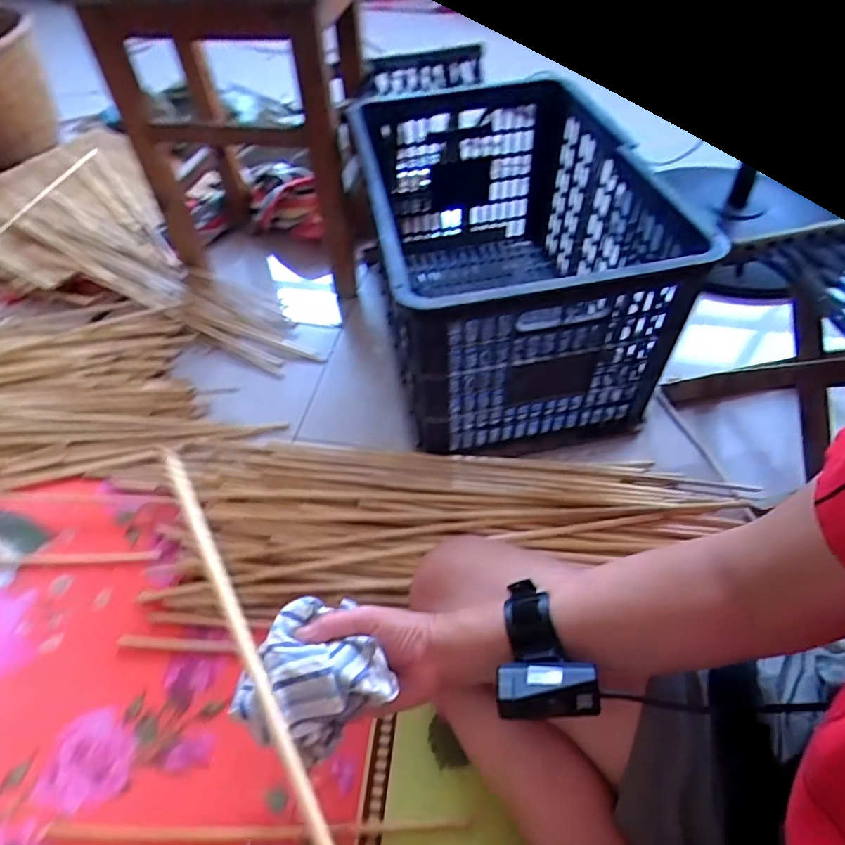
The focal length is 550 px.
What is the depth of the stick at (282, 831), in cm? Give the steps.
Edges: (45, 831), (458, 829)
Actual size ≈ 36.1 cm
Apparent size = √((458 - 45)² + (831 - 829)²) = 413 px
Depth = focal length · actual size / apparent size = 550 · 36.1 / 413 = 48.1 cm
